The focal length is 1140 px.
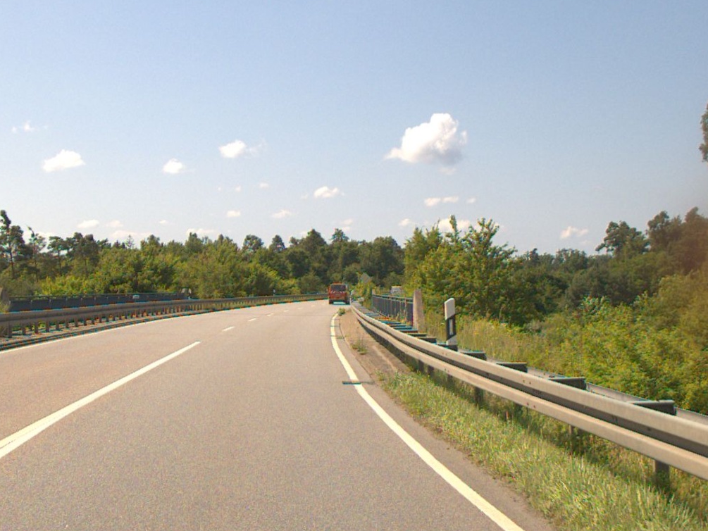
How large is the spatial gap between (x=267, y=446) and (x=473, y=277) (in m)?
61.9

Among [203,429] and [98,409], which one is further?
[98,409]

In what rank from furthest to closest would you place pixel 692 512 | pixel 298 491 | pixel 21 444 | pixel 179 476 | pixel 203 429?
pixel 203 429
pixel 21 444
pixel 179 476
pixel 298 491
pixel 692 512

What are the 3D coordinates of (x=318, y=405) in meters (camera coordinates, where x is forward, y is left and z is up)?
(14.76, 0.46, -1.74)

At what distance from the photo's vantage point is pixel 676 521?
704cm

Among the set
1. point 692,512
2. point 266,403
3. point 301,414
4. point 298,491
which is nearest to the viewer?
point 692,512

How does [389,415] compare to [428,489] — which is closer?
[428,489]

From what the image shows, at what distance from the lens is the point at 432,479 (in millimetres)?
9227

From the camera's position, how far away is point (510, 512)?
7.94 meters

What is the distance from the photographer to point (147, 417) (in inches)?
514

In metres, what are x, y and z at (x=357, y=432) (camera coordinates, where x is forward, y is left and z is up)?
(12.20, -0.04, -1.70)

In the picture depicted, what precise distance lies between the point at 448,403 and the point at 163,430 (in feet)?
12.0

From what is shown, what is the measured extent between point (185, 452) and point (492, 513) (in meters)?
3.49

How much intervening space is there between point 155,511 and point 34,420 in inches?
211

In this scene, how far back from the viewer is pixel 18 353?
24.2 m

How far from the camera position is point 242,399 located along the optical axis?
15.3m

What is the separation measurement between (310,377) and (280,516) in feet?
37.8

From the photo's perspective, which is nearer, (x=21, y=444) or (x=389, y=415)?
(x=21, y=444)

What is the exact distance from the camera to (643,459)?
347 inches

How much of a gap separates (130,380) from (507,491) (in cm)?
1039

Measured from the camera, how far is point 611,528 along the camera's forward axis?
701cm

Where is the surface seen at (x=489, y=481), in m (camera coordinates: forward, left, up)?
(9.21, -1.08, -1.65)

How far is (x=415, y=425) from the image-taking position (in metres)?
12.8
